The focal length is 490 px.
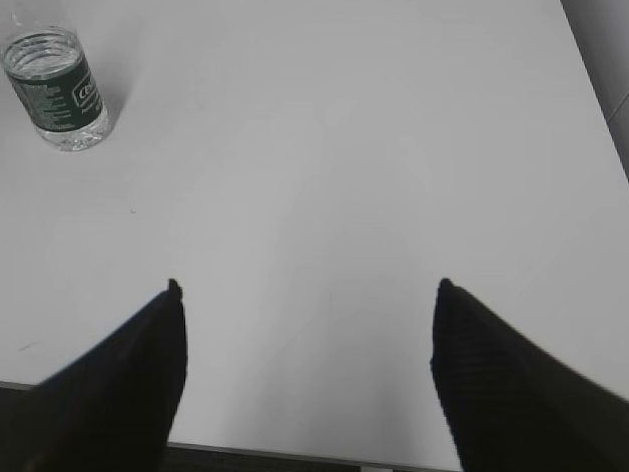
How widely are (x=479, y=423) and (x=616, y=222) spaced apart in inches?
15.62

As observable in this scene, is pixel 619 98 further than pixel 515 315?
Yes

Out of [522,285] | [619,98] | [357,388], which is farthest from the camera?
[619,98]

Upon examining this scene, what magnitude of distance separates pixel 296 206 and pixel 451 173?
5.66 inches

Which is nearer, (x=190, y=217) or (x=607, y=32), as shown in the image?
(x=190, y=217)

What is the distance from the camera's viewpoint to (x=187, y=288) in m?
0.362

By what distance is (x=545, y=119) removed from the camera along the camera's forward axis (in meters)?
0.485

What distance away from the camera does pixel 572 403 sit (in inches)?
2.90

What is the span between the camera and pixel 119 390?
8.4cm

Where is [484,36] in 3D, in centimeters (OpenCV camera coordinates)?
(19.3, -22.7, 55.5)

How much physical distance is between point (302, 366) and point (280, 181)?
0.160 meters

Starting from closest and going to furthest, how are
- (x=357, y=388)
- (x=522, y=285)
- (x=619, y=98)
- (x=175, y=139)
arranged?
(x=357, y=388) < (x=522, y=285) < (x=175, y=139) < (x=619, y=98)

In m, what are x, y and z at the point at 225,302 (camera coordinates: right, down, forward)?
(-0.064, 0.048, 0.358)

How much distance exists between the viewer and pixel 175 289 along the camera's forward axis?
36.0cm

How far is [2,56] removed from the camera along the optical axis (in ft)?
1.139

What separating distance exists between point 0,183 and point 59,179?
0.147 feet

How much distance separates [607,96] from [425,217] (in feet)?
1.027

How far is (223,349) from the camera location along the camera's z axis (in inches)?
13.37

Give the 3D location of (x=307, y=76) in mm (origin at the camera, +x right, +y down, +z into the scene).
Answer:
(-7, -163, 498)

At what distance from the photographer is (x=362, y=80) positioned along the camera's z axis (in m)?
0.500

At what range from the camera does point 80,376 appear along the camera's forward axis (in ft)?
0.270

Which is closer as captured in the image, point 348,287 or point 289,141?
point 348,287

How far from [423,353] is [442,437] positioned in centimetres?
5.4
